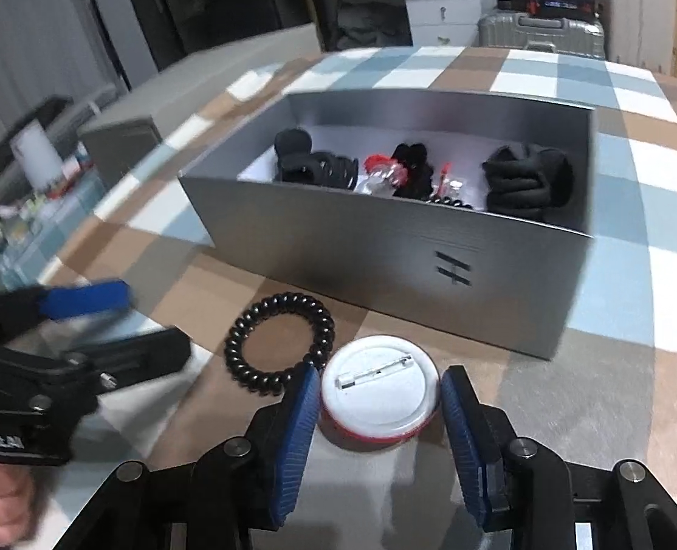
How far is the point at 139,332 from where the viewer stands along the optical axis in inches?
7.91

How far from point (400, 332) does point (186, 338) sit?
0.087 meters

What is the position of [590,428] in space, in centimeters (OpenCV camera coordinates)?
(8.8, 5.5, 10.3)

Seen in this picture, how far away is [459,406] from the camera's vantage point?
0.092 meters

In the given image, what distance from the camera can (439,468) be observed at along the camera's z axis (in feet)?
0.369

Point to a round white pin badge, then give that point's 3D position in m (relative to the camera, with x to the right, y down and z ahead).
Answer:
(378,394), at (0.013, 0.041, 0.122)

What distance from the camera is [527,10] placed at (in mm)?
987

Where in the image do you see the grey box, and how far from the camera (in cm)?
(342, 245), 14.2 cm

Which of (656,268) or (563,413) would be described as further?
(656,268)

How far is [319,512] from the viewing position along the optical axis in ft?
0.369

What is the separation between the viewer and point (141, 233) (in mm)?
282

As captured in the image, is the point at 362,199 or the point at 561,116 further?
the point at 561,116

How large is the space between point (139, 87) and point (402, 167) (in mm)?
788

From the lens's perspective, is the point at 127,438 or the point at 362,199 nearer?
the point at 362,199

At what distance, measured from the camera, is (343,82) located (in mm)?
404

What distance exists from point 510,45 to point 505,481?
4.727 ft

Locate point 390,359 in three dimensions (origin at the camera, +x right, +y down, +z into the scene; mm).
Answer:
(18, 30, 130)

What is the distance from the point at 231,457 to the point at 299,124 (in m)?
0.212

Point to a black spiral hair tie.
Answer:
[245,343]

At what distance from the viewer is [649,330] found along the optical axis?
11.7cm
